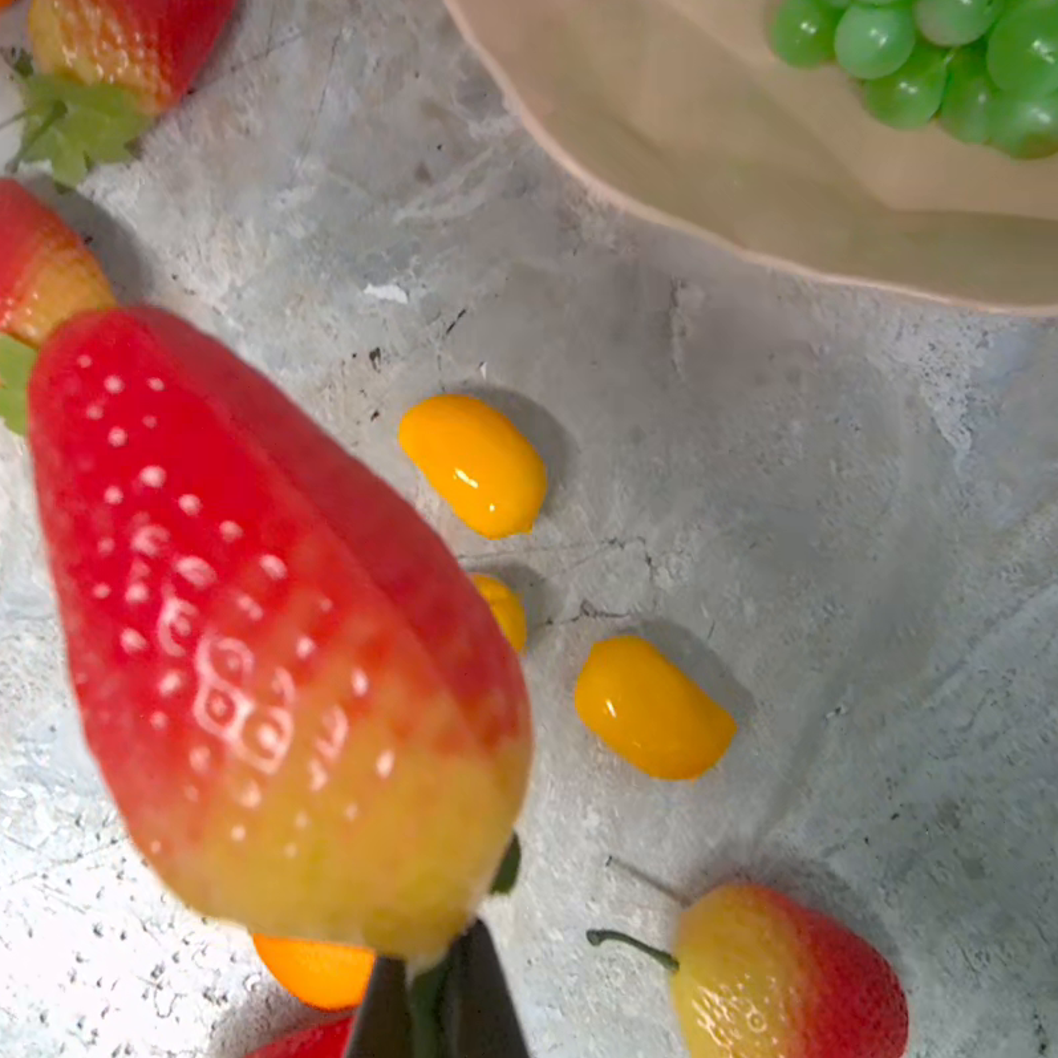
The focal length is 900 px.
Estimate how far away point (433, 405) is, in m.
0.217
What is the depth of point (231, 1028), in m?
0.210
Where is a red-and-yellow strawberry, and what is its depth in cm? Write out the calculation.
Location: (787, 993)
Opposite edges: (688, 1047), (838, 922)
Apparent size = √((838 - 688)² + (1047 - 922)²) = 195 px
True size ≈ 4.5 cm
Depth = focal length · true size / apparent size = 900 · 4.5 / 195 = 20.8 cm
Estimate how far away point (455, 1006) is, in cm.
7.9
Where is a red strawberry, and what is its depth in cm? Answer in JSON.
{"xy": [302, 689], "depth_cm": 7.3}
